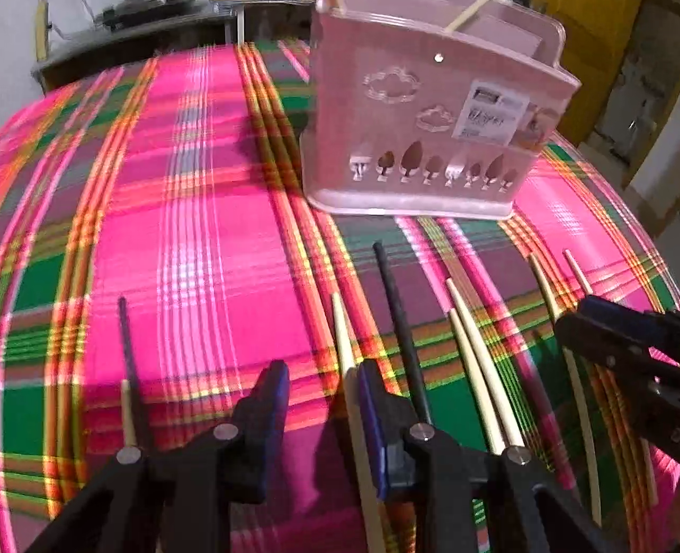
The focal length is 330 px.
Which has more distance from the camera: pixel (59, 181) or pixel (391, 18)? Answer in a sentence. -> Looking at pixel (391, 18) and pixel (59, 181), the one further back is pixel (59, 181).
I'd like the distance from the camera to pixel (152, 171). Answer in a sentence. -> The distance between the lens and pixel (152, 171) is 18.8cm.
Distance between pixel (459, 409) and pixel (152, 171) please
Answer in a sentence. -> Pixel (152, 171) lies at a distance from pixel (459, 409) of about 23.0cm.
